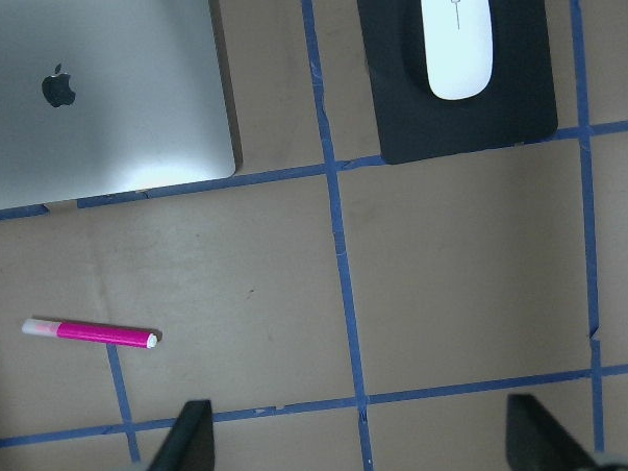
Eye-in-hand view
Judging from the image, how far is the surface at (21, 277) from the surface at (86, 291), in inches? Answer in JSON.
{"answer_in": 2.6}

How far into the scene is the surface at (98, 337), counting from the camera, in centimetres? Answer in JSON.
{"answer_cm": 48.3}

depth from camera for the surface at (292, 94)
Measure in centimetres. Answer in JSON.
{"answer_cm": 44.6}

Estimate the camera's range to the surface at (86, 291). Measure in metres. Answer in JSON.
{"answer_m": 0.486}

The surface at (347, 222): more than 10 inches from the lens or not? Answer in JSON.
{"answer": true}

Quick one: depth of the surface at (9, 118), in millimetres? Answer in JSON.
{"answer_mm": 453}

